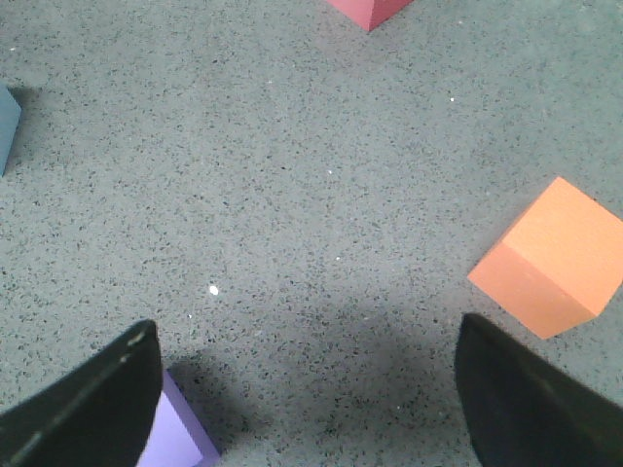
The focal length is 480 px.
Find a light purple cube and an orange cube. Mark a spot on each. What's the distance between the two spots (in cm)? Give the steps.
Light purple cube: pixel (178, 443), depth ~ 21.6 cm
Orange cube: pixel (552, 271), depth ~ 25.8 cm
Difference across the image ~ 20.2 cm
Depth difference = 25.8 - 21.6 = 4.2 cm
Total distance = sqrt(difference across the image**2 + depth difference**2) = sqrt(20.2**2 + 4.2**2) = 20.6 cm
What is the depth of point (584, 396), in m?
0.080
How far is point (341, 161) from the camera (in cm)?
35.6
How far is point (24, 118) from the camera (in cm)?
35.9
